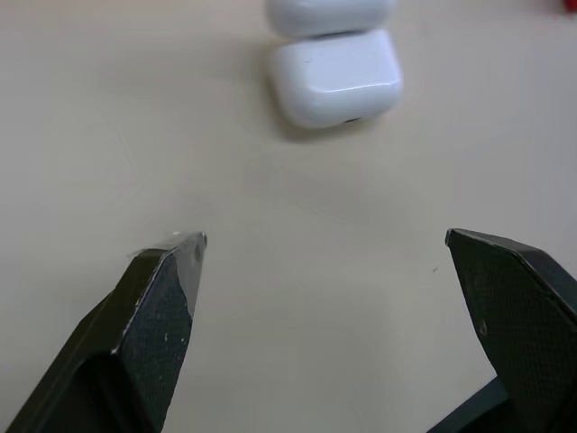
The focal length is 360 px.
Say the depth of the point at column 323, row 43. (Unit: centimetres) 13.4 centimetres or so.
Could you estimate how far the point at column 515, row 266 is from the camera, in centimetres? The point at column 515, row 266 sits about 7.1 centimetres away.
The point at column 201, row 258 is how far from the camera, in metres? Around 0.099 metres.
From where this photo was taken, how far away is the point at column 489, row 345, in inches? I'd say 3.1 inches.
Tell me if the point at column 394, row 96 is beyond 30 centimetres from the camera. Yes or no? no
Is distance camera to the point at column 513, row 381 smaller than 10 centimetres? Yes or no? yes
